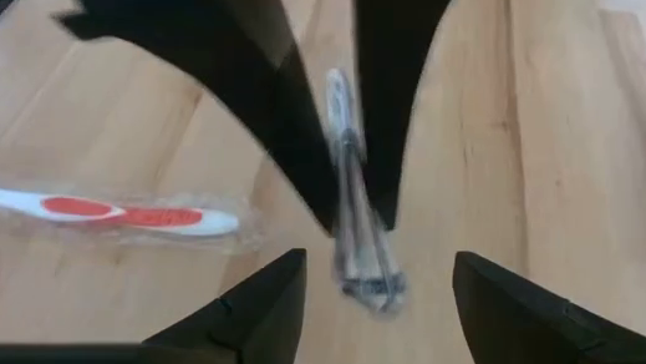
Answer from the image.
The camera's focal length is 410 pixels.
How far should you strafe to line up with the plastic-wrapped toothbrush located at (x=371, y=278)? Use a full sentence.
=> Lining my fingers up with the plastic-wrapped toothbrush located at (x=371, y=278) takes a sideways move of 0.5 centimetres left.
